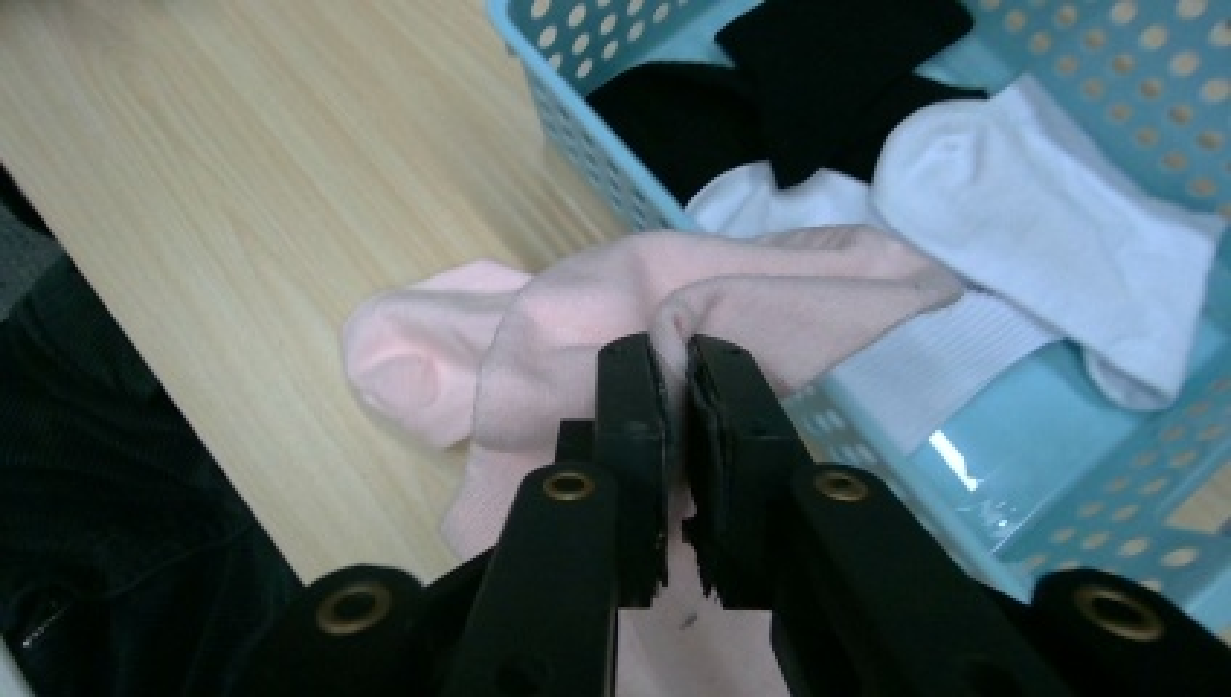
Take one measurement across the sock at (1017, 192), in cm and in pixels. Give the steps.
Physical span ≈ 14.0 cm
Edge pixels: (916, 113), (1194, 332)
Apparent span = √((1194 − 916)² + (332 − 113)²) = 354 px
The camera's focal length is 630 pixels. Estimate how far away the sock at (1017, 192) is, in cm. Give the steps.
Distance = focal length × physical span / apparent span = 630 × 14.0 / 354 = 24.9 cm
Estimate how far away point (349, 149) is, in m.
0.298
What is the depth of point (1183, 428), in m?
0.239
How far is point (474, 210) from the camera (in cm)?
29.0
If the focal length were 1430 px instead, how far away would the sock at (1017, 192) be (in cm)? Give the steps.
Distance = focal length × physical span / apparent span = 1430 × 14.0 / 354 = 56.6 cm
